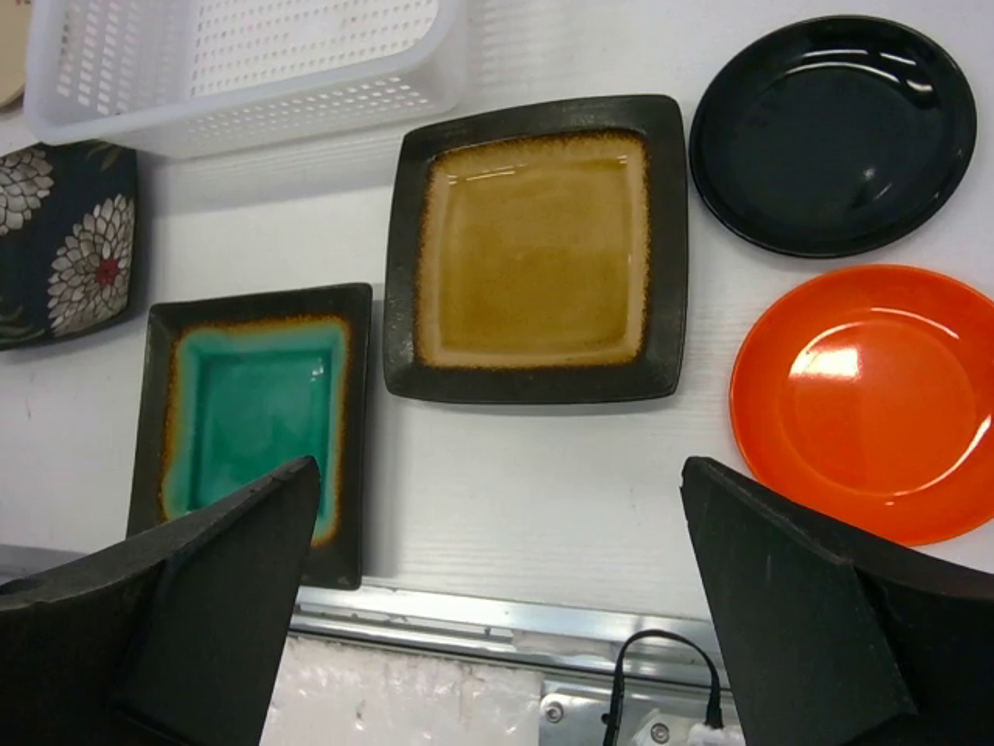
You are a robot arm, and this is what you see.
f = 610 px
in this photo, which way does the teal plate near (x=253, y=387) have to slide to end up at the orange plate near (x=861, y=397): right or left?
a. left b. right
b
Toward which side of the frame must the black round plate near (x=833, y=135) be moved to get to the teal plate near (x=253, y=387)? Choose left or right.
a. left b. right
a
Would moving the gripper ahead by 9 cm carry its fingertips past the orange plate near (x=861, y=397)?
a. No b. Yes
a
